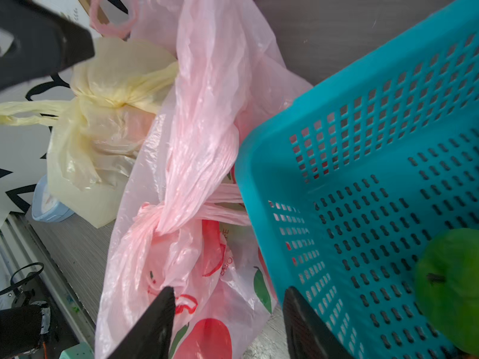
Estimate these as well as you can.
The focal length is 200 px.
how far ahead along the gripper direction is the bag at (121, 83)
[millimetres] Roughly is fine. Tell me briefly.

It's 203 mm.

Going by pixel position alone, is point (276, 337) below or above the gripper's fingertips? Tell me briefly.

In the camera image, point (276, 337) is below the gripper's fingertips.

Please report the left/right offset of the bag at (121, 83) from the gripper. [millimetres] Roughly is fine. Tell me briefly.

Something like 140 mm left.

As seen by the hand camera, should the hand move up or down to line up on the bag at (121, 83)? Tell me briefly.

I'd say up.

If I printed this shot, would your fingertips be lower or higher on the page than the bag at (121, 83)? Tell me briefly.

In the shot, the fingertips appear lower than the bag at (121, 83).

